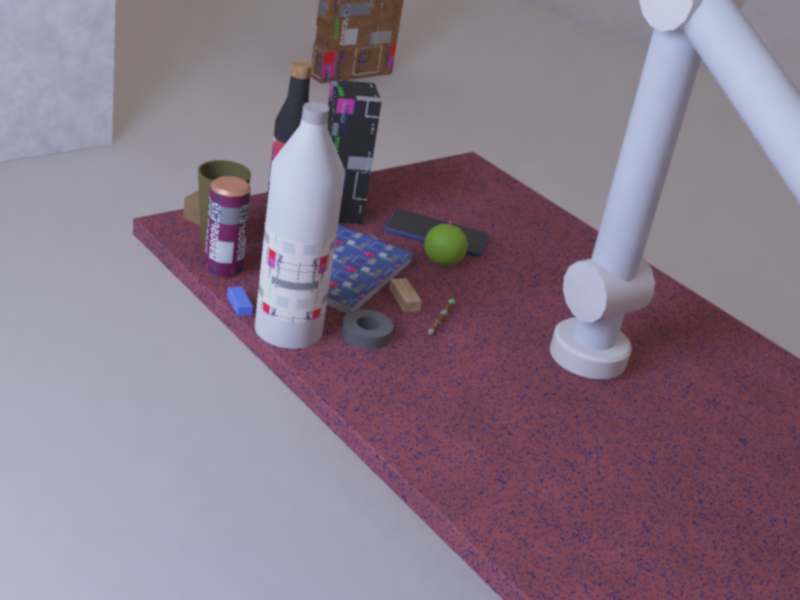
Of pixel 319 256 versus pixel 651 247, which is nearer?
pixel 319 256

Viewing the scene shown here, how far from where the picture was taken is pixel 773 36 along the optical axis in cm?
462.8

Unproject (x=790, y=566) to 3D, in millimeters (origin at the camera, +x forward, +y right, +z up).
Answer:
(1226, 426, -291)

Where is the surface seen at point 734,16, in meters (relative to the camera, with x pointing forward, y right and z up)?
(1.201, 0.358, 0.303)

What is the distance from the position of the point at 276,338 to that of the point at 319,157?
0.825 feet

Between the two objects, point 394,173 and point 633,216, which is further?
point 394,173

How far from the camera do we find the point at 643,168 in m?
1.338

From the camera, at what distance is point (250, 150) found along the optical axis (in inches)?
135.72

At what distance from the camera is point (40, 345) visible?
8.038 ft

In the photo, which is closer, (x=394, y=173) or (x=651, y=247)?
(x=394, y=173)

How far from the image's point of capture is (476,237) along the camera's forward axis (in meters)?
1.745

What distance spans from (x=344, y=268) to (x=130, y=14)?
10.045 ft

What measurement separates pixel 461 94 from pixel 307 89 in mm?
2545

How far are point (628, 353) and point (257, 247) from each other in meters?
0.550

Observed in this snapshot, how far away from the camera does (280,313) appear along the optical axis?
4.600 feet

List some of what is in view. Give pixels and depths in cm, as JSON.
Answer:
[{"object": "block", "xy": [240, 301], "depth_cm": 147.3}, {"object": "bottle", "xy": [300, 234], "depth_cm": 134.1}]

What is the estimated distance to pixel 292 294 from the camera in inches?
54.54

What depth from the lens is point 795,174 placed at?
1120 millimetres
